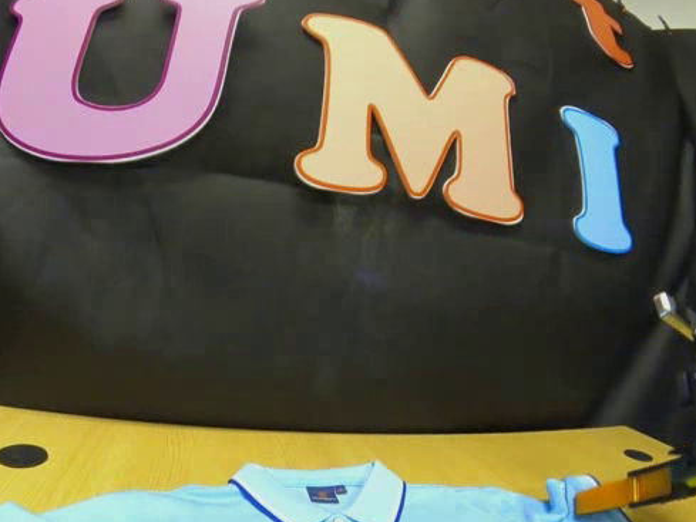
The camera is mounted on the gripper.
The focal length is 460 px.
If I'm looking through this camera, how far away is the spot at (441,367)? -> Approx. 55.3 centimetres.
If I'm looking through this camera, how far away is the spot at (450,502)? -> Approx. 33.9 centimetres.
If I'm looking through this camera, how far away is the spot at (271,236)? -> Approx. 48.9 centimetres.
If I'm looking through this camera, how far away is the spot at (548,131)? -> Approx. 63.0 centimetres.
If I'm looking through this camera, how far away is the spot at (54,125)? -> Approx. 41.5 centimetres.
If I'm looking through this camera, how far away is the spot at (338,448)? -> Approx. 45.9 centimetres.
